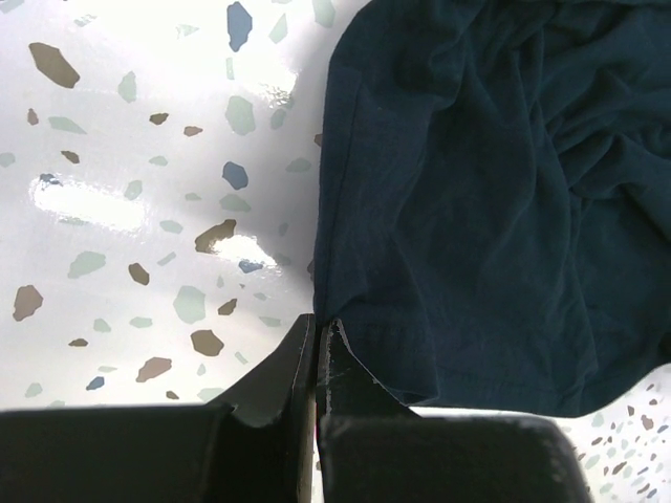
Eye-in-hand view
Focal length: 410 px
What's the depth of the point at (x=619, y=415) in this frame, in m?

Roughly 0.41 m

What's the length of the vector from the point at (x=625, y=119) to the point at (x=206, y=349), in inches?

Roughly 13 in

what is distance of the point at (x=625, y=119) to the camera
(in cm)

Roughly 28 cm

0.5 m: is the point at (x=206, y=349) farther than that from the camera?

Nope

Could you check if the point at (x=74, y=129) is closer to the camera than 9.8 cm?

Nope

